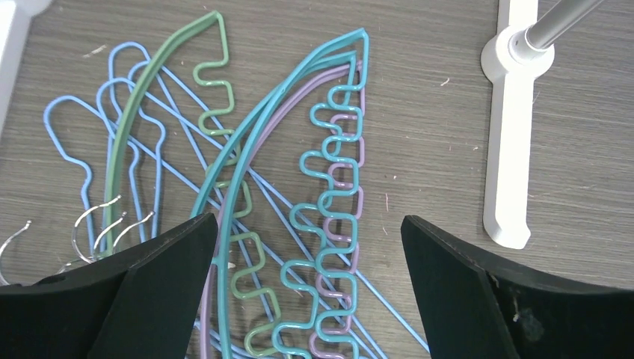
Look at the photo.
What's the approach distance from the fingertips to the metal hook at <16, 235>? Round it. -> about 6 cm
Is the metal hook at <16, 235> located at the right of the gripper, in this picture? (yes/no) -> no
